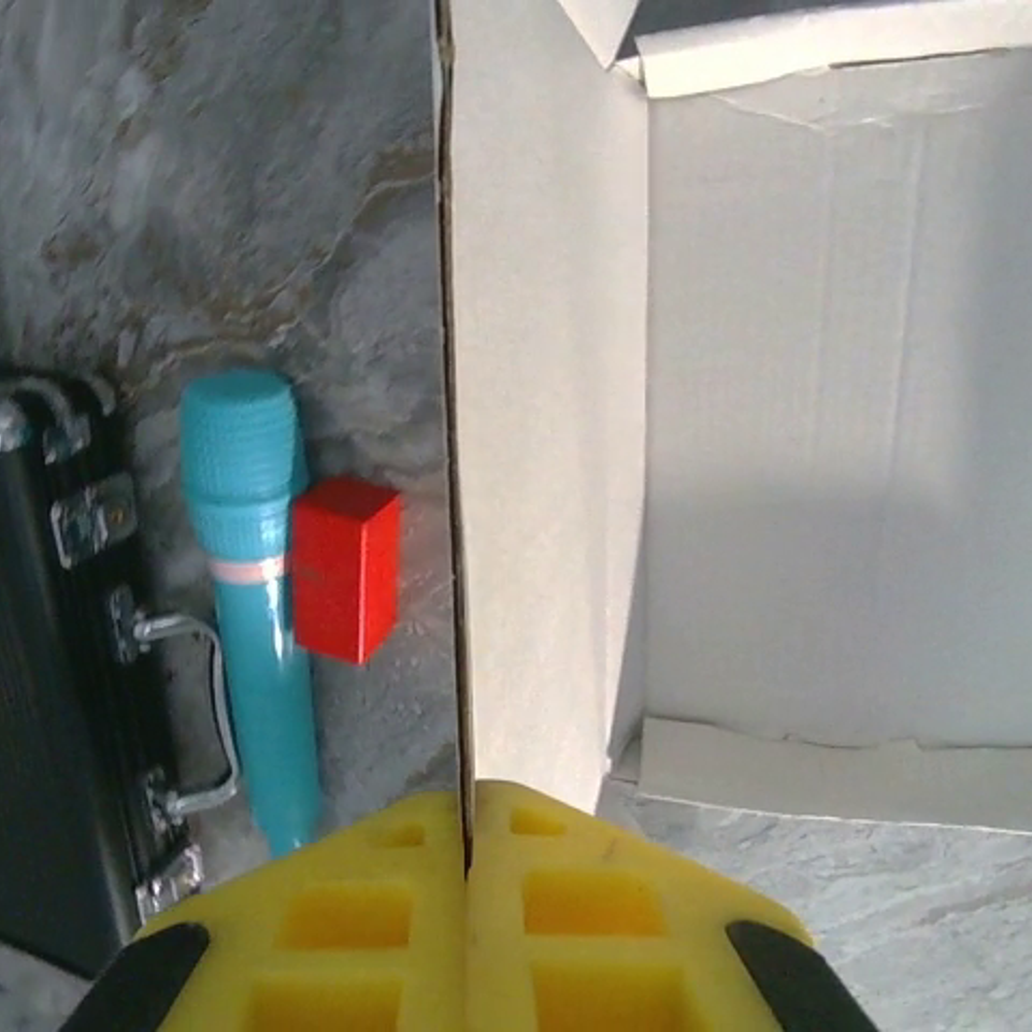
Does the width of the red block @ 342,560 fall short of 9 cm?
yes

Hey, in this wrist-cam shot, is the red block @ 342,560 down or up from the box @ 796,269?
down

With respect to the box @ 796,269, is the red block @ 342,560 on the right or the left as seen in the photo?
left

